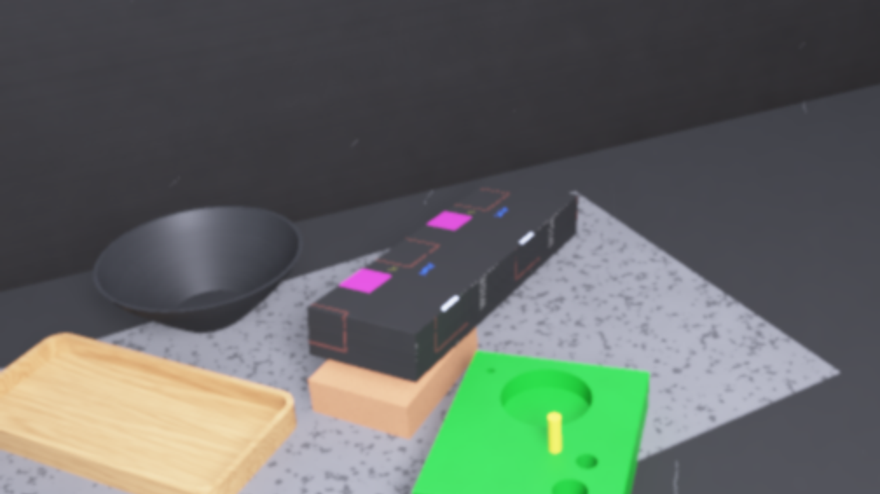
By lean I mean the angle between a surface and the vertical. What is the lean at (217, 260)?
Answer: approximately 47 deg
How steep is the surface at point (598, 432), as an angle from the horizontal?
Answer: approximately 0 deg
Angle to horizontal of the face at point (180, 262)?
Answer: approximately 44 deg
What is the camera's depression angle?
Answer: approximately 30 deg
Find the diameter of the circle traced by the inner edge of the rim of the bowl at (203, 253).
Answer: approximately 13 cm
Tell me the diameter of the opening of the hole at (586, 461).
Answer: approximately 1 cm
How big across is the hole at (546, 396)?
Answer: approximately 5 cm
